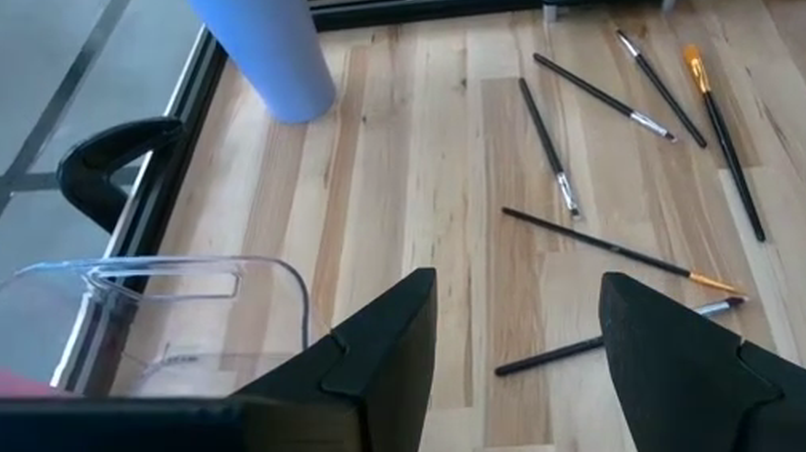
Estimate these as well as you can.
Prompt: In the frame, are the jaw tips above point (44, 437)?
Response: yes

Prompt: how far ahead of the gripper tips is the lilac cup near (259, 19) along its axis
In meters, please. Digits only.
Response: 0.275

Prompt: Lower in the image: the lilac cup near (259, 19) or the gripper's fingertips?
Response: the gripper's fingertips

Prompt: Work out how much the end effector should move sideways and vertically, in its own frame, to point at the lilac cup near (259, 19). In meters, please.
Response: 0.157 left, 0.060 up

